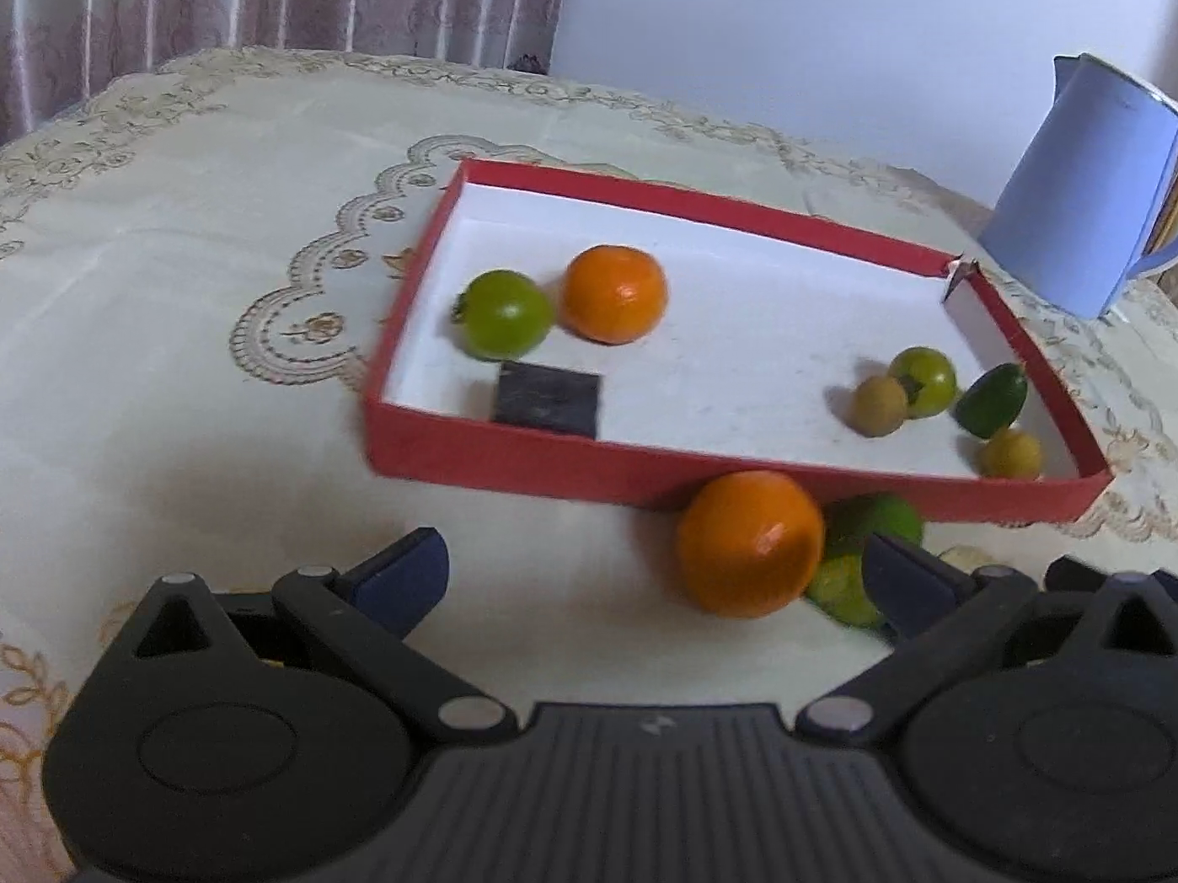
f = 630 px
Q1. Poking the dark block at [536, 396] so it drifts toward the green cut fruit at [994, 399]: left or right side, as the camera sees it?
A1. Left

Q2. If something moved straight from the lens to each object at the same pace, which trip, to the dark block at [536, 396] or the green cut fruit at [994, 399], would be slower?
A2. The green cut fruit

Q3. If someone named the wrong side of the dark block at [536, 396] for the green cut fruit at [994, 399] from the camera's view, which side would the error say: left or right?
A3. Left

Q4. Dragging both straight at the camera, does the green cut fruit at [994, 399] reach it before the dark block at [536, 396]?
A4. No

